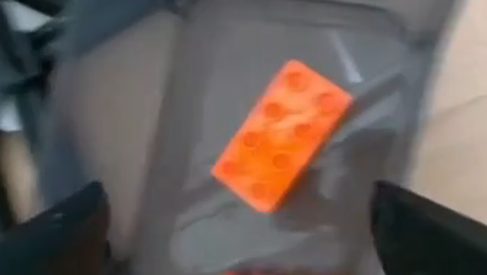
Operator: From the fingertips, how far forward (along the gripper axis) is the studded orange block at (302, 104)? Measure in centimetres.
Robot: 9.8 centimetres.
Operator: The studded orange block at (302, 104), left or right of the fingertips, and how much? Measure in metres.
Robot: 0.036 metres right.
